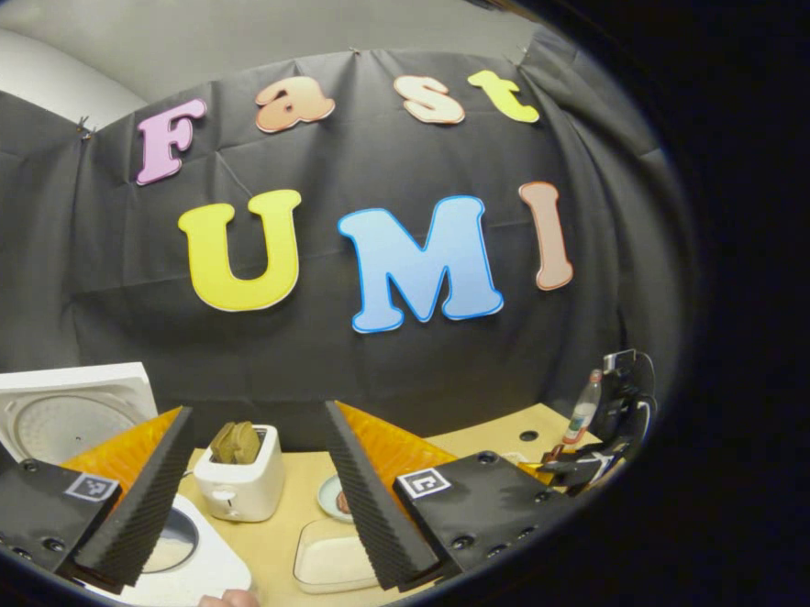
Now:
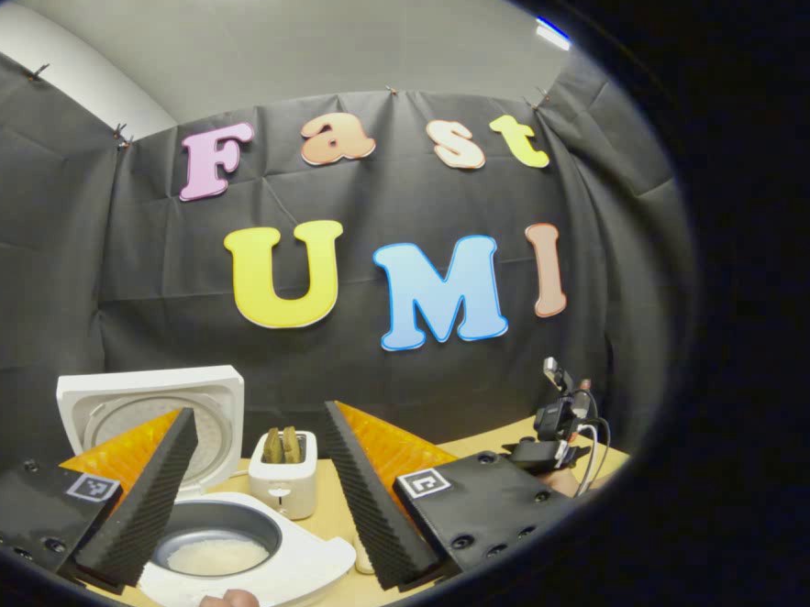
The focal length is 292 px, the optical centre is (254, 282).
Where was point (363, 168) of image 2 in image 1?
[324, 131]
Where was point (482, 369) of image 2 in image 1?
[474, 353]
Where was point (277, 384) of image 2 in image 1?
[246, 372]
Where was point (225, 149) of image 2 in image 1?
[178, 128]
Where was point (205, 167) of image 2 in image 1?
[159, 148]
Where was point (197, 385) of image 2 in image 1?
[99, 384]
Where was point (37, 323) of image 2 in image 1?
[8, 323]
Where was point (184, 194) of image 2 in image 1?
[141, 179]
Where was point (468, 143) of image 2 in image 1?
[443, 97]
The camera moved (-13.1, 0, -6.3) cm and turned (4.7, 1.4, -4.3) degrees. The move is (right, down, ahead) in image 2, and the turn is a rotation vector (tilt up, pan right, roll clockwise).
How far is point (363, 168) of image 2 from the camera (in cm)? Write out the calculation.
Match in image 1: (324, 131)
Lens distortion: too large to triangulate
Depth by eye ≈ 78.0 cm
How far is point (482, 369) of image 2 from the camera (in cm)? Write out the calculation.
Match in image 1: (474, 353)
Lens distortion: too large to triangulate
Depth by eye ≈ 60.0 cm
